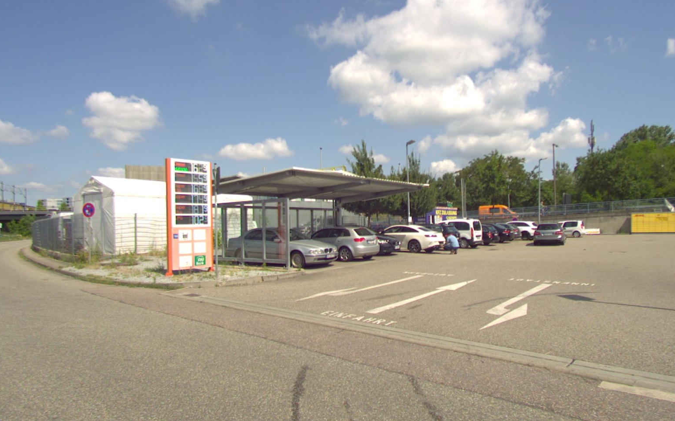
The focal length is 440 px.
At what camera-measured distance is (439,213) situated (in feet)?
128

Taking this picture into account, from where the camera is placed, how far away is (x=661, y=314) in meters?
6.77

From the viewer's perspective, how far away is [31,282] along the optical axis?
47.8ft

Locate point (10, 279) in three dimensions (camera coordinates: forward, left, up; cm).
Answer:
(1592, 1157, -238)

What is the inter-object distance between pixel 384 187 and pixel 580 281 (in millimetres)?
10772

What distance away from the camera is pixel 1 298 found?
1094 cm

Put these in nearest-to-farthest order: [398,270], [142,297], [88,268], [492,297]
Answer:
[492,297]
[142,297]
[398,270]
[88,268]

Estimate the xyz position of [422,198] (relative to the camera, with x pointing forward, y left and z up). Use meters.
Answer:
(33.27, -6.57, 0.91)

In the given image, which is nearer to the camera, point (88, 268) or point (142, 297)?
point (142, 297)

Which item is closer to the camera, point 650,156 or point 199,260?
point 199,260

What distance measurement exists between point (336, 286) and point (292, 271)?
3082 millimetres

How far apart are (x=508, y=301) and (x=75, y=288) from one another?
11552 mm

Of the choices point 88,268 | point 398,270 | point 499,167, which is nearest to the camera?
point 398,270

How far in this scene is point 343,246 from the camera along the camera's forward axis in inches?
691

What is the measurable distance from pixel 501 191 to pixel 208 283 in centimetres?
4632

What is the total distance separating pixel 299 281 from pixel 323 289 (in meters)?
1.97

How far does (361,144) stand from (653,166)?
231ft

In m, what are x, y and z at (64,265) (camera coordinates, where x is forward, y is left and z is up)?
(21.44, 13.08, -2.58)

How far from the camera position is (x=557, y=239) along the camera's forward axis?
2712cm

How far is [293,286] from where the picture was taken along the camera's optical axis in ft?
38.0

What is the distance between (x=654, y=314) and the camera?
21.9ft

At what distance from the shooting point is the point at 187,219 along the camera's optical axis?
1410 cm
